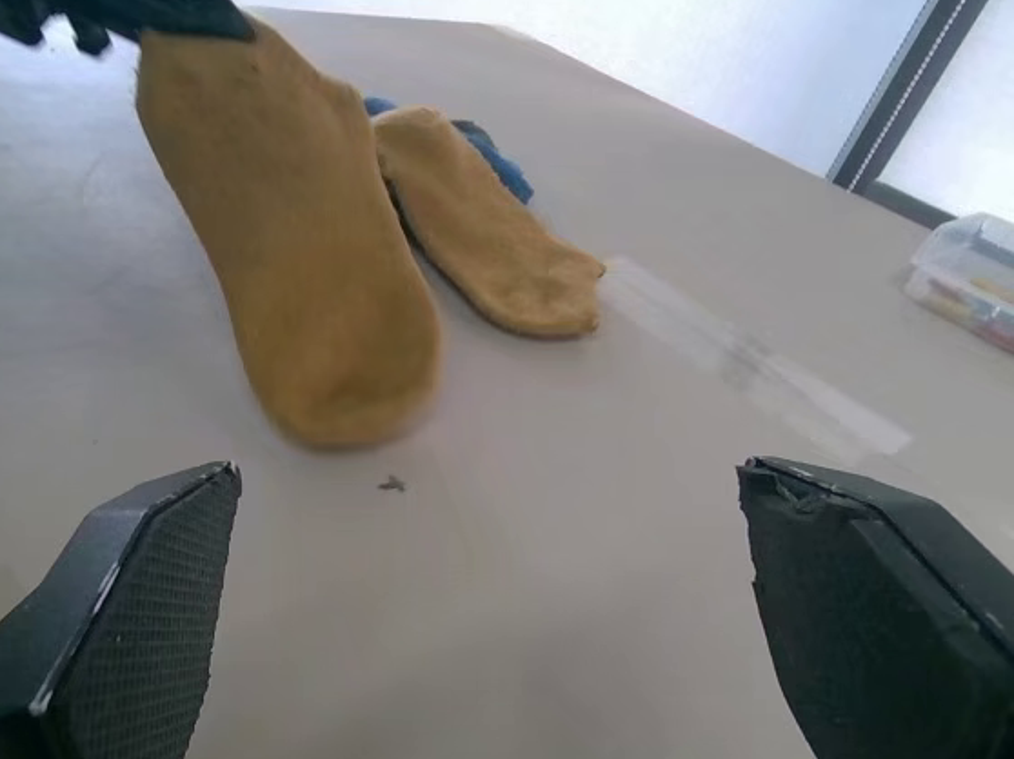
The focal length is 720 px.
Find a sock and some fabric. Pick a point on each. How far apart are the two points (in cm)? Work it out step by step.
Sock: pixel (260, 140), depth ≈ 22.8 cm
Fabric: pixel (507, 171), depth ≈ 41.2 cm
Offset in the image plane ≈ 11.3 cm
Depth offset = 41.2 - 22.8 = 18.4 cm
Total distance = √(offset in the image plane² + depth offset²) = √(11.3² + 18.4²) = 21.6 cm
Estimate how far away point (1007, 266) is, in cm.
47.9
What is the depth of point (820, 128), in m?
0.79
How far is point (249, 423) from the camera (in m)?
0.24
